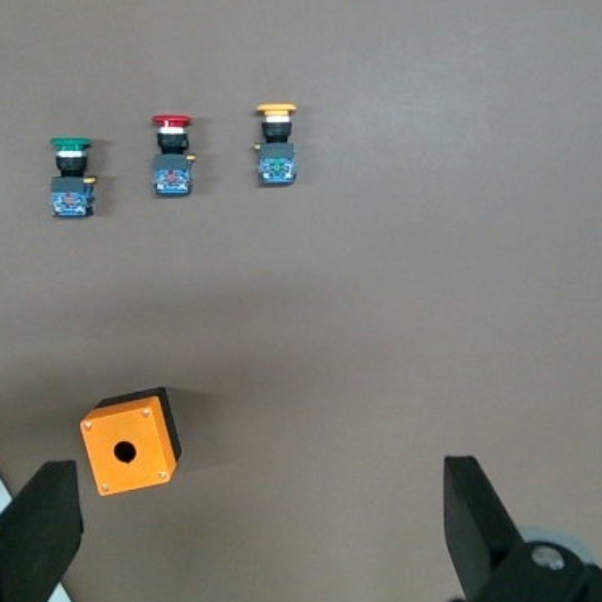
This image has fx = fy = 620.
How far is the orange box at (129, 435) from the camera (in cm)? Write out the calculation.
Actual size ≈ 9.1 cm
Edge pixels: (120, 397), (143, 487)
Size in the image = √((143 − 120)² + (487 − 397)²) = 93 px
Depth = focal length × actual size / size in the image = 620 × 9.1 / 93 = 60.7 cm
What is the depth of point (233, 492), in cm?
67.0
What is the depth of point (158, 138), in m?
0.609
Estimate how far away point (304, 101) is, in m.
0.628
